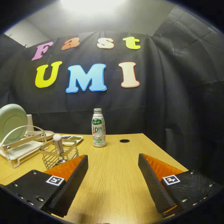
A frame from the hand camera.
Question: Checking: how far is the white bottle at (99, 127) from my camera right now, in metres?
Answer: It's roughly 0.449 metres from the lens.

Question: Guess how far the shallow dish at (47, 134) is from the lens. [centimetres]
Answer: Roughly 54.3 centimetres from the viewpoint.

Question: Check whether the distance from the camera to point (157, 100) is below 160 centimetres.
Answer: Yep.

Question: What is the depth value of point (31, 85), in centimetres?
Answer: Estimated at 78.3 centimetres.

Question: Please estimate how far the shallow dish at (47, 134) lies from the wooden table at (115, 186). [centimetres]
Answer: Estimated: 57.7 centimetres.

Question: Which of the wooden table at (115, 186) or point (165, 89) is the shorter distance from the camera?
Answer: It looks like the wooden table at (115, 186) is nearer.

